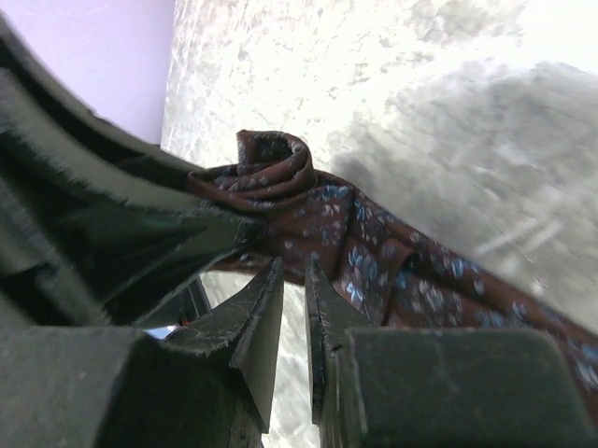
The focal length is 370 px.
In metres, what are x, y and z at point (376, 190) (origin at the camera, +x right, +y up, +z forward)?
(0.033, 0.015, 0.172)

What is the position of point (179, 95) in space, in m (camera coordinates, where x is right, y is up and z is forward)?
(-0.158, 0.158, 0.457)

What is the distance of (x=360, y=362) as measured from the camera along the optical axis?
31mm

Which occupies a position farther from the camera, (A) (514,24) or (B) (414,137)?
(B) (414,137)

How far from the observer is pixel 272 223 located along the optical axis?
6.76 inches

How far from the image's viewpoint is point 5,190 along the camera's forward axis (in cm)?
8.7

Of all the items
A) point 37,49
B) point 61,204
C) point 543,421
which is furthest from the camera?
point 37,49

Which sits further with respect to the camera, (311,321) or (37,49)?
(37,49)

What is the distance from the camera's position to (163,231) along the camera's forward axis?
5.61 inches

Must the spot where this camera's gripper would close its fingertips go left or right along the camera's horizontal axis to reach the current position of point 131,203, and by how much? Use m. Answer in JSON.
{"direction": "left", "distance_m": 0.050}

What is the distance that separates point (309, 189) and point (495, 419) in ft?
0.479

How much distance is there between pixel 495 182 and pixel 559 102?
30 mm

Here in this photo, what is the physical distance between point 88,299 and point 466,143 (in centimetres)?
14.3

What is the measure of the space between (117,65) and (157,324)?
0.370m

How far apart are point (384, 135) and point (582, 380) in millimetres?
114

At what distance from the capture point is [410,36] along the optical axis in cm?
15.1

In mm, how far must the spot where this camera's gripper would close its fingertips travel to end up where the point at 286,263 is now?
30

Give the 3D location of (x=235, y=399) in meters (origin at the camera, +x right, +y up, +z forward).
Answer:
(-0.012, -0.030, 0.062)

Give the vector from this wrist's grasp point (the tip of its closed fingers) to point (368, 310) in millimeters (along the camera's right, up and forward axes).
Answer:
(32, -20, 9)

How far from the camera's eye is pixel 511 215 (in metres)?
0.120

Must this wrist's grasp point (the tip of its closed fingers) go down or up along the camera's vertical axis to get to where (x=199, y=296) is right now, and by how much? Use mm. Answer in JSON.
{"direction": "down", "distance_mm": 65}

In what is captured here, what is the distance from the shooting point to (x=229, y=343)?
0.219 feet

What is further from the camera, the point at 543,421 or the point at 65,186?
the point at 65,186

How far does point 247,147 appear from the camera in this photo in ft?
0.551

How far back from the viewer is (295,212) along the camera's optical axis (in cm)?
17.0

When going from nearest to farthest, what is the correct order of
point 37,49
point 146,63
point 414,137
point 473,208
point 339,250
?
1. point 473,208
2. point 414,137
3. point 339,250
4. point 37,49
5. point 146,63

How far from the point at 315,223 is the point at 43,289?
10.7 centimetres
